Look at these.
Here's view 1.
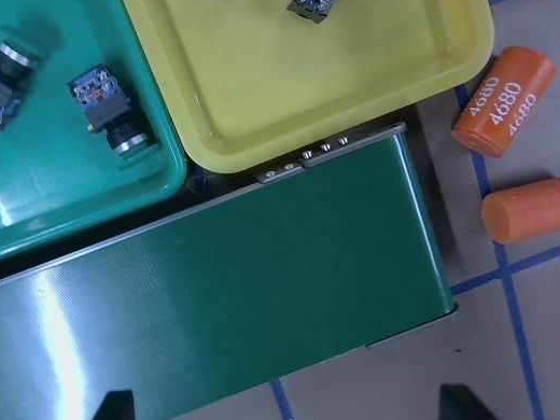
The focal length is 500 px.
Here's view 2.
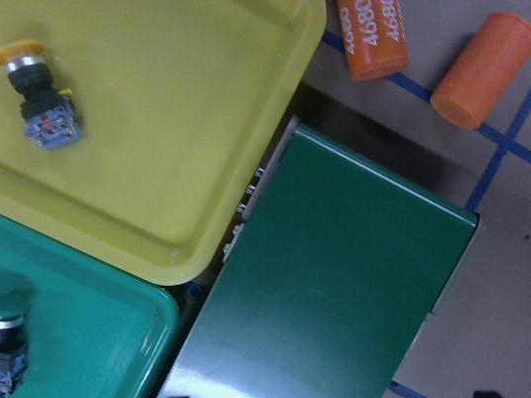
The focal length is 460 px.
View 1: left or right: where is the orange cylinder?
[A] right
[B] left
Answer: A
